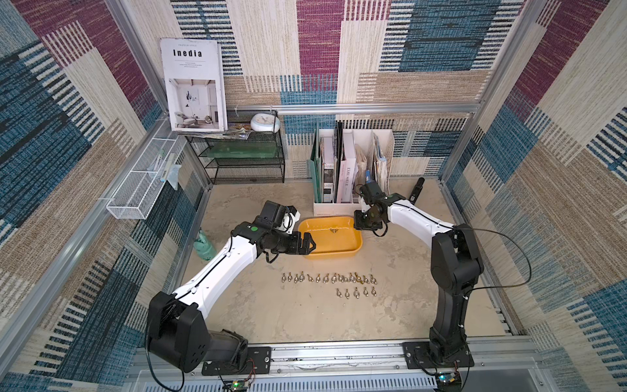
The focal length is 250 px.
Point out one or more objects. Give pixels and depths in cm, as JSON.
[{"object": "black wire mesh shelf", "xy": [258, 157], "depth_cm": 94.7}, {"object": "green folder", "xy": [316, 161], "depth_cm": 86.4}]
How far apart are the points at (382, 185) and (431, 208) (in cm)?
28.4
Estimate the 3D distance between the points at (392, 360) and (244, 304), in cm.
50.9
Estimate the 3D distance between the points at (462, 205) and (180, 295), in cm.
115.4
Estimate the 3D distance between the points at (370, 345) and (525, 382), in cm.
45.1
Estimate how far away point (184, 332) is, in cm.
40.4
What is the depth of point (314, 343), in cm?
78.4
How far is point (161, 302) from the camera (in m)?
0.42
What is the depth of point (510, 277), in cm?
86.0
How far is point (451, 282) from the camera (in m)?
0.52
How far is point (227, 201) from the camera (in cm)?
115.1
